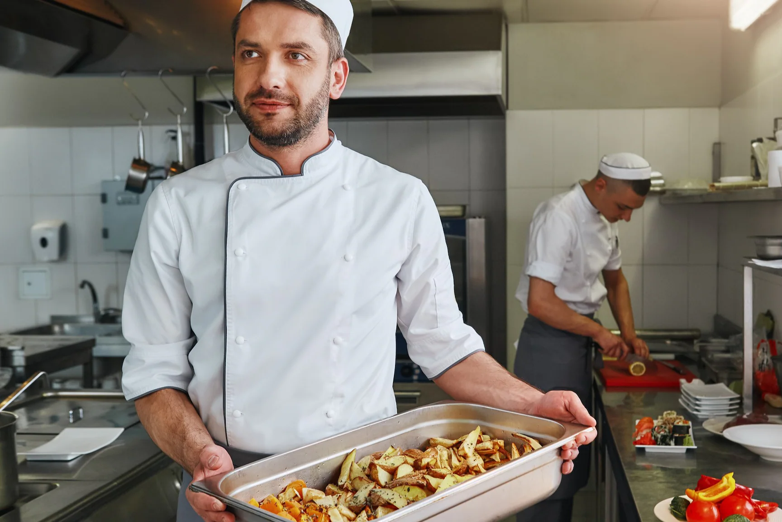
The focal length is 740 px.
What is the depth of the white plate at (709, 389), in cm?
260.7
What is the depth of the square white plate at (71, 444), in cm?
196.7
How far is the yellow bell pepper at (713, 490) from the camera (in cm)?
151.1
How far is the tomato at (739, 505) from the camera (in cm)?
146.4
